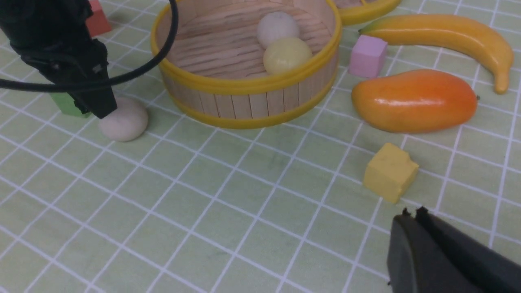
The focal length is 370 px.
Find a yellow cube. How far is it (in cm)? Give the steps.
Pixel: (390, 172)
Edges: (376, 193), (404, 150)
Size in pixels = sqrt((404 - 376)**2 + (193 - 150)**2) = 51 px
Actual size ~ 4.8 cm
Depth = focal length * actual size / size in pixels = 370 * 4.8 / 51 = 34.8 cm
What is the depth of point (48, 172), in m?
0.40
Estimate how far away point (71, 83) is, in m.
0.31
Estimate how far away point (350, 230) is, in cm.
33.4
